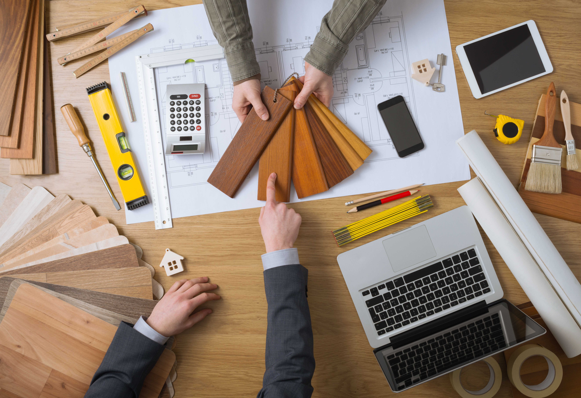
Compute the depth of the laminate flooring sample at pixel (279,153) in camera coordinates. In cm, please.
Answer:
around 85.1 centimetres
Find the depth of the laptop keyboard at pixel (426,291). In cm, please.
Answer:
around 82.7 centimetres
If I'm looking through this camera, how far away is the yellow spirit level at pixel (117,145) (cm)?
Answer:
around 89.6 centimetres
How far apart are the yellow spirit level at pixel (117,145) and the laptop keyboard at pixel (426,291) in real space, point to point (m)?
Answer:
around 0.781 metres
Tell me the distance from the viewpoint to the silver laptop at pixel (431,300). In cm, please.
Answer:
around 82.3 centimetres
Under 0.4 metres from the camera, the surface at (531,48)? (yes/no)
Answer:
no
